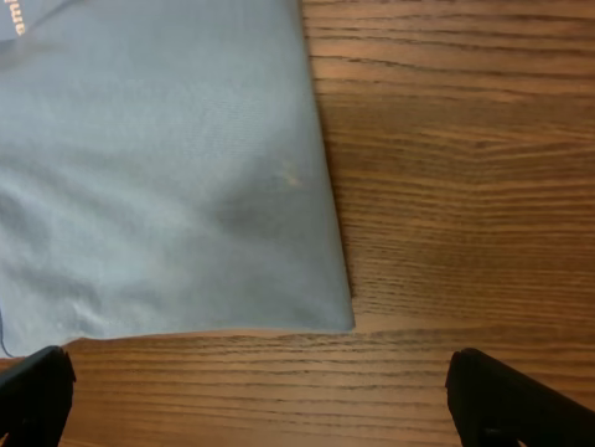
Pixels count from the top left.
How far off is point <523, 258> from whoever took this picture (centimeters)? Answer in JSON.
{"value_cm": 20.1}

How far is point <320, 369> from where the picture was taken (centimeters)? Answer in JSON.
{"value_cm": 23.0}

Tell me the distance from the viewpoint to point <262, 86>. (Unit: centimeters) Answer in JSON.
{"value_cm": 17.7}

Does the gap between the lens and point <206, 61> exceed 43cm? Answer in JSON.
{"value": false}

